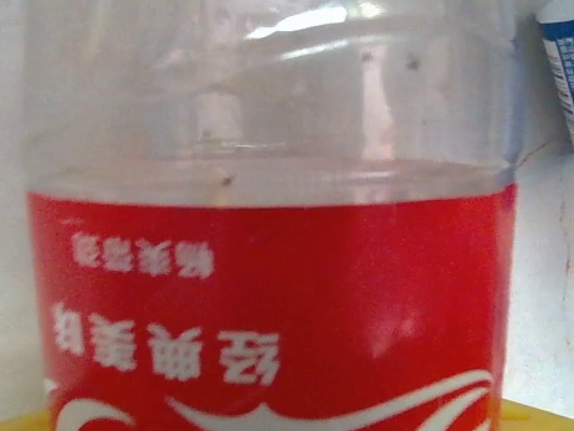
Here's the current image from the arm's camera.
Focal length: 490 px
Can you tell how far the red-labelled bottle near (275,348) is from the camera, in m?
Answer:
0.046 m
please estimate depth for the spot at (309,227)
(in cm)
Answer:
4.6 cm
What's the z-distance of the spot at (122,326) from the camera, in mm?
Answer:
48 mm
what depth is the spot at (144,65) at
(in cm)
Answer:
8.7 cm
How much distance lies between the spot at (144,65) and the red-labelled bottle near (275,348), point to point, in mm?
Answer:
61 mm
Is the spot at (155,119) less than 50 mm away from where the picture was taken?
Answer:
no
